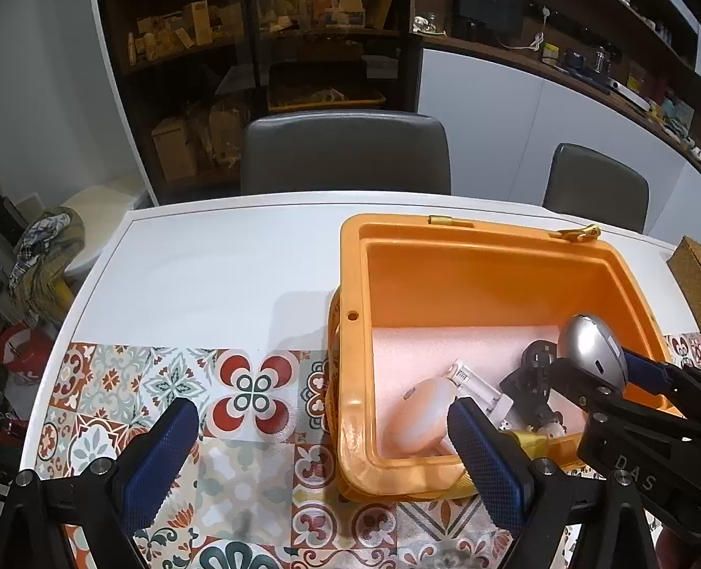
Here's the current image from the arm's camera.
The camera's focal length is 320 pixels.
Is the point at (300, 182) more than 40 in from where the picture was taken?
No.
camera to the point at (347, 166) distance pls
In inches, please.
About 21.2 in.
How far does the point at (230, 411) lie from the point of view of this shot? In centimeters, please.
About 27.7 cm.
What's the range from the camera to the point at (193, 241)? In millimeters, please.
About 439 mm.
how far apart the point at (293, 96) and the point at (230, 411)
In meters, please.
About 0.969 m.
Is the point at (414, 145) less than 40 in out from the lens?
Yes.
